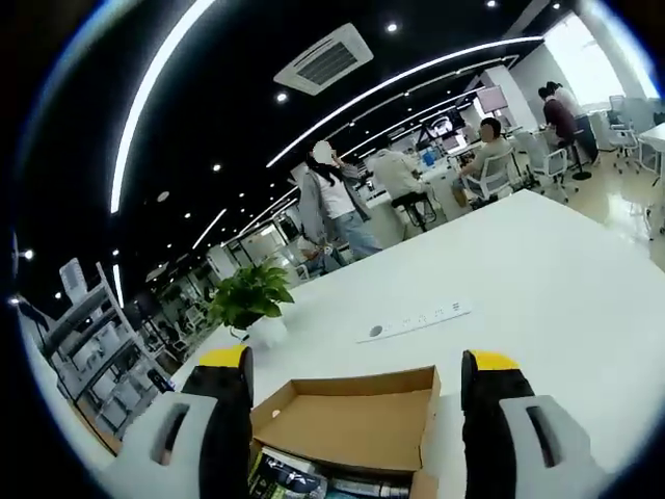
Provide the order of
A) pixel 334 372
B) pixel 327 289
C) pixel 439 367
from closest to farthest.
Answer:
pixel 439 367 < pixel 334 372 < pixel 327 289

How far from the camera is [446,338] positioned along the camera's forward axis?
0.784 feet

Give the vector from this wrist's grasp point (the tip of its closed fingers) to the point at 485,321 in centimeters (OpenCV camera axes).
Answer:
(16.4, 3.1, 10.4)

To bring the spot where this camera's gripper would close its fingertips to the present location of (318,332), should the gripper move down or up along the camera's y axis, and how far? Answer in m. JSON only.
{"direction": "down", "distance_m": 0.062}

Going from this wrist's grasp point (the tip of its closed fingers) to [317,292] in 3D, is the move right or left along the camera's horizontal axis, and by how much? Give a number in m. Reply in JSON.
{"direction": "left", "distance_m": 0.065}

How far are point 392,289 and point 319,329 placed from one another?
127 mm

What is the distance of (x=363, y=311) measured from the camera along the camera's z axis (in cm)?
31.8

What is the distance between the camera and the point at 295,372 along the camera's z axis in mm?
271

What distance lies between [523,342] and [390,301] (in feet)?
0.66

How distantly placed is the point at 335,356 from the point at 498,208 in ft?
1.39

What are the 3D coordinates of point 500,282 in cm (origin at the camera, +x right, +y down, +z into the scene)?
(22.2, 4.1, 26.3)

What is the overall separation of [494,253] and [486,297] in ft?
0.30

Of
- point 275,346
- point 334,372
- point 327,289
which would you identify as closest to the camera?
point 334,372

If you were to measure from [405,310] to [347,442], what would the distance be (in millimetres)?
195

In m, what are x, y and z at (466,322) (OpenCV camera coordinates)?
(0.151, 0.088, 0.244)

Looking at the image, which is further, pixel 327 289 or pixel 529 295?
pixel 327 289

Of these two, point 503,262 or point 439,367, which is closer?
point 439,367

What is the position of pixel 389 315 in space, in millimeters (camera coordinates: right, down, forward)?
(58, 86, 297)

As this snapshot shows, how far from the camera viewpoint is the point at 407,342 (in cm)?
25.5

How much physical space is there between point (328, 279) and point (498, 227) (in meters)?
0.34

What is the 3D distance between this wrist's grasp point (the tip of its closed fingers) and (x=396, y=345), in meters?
0.15

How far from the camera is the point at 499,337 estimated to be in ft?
0.68

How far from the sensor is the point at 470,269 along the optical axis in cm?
30.2

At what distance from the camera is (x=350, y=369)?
0.25m

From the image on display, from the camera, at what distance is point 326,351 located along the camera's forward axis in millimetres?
284

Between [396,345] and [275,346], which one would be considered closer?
[396,345]

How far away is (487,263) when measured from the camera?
296 millimetres
